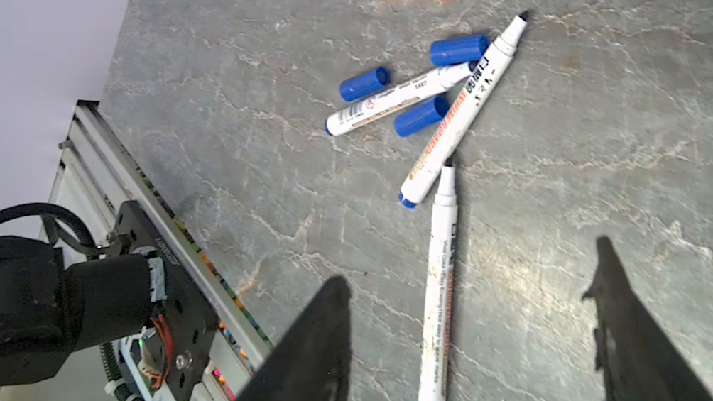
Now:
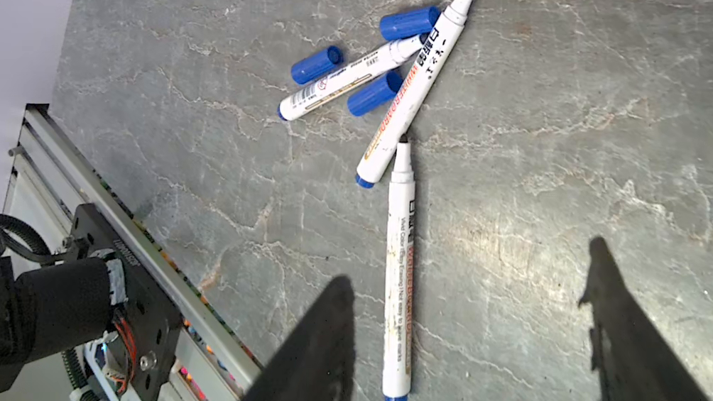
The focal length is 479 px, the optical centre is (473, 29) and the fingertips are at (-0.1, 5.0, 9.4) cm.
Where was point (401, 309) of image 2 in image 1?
[440, 330]
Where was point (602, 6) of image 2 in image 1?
[653, 46]
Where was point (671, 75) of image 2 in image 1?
out of view
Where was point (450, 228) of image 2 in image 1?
[490, 253]
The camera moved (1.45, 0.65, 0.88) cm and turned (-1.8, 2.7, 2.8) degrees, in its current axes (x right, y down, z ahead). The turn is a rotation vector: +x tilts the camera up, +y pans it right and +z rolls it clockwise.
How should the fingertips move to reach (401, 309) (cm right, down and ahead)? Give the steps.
In image 1: (440, 330)
Lens distortion: small
Corrected for the turn = (440, 330) rotated by (1.8, -2.7, -2.8) degrees = (432, 312)
Parallax in x = 432 - 401 = 31 px
Pixels from centre = 432 - 473 = -41 px
Depth = (focal length · move right - pixels from centre · move ahead) / parallax = (479 · 1.45 - (-41) · 0.88) / 31 = (694.55 - (-36.08)) / 31 = 730.63 / 31 = 23.6 cm
Right of the camera ≈ -3.6 cm
Down from the camera ≈ 12.9 cm
From the fingertips = (right, down, depth) - fingertips = (-3.6, 12.9, 23.6) - (-0.1, 5.0, 9.4) = (-3.5, 7.9, 14.2) cm
Between the fingers? no
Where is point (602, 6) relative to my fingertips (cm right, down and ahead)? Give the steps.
In image 1: (653, 46)
Lens distortion: small
Corrected for the turn = (653, 46) rotated by (1.8, -2.7, -2.8) degrees = (628, 23)
Parallax in x = 628 - 602 = 26 px
Pixels from centre = 628 - 473 = 155 px
Depth = (focal length · move right - pixels from centre · move ahead) / parallax = (479 · 1.45 - 155 · 0.88) / 26 = (694.55 - 136.4) / 26 = 558.15 / 26 = 21.5 cm
Right of the camera = (x - centre x) · depth / focal length = (602 - 473) · 21.5 / 479 = 5.8 cm
Down from the camera = (y - centre y) · depth / focal length = (6 - 29) · 21.5 / 479 = -1.0 cm
From the fingertips = (right, down, depth) - fingertips = (5.8, -1.0, 21.5) - (-0.1, 5.0, 9.4) = (5.9, -6.0, 12.1) cm
Between the fingers? no
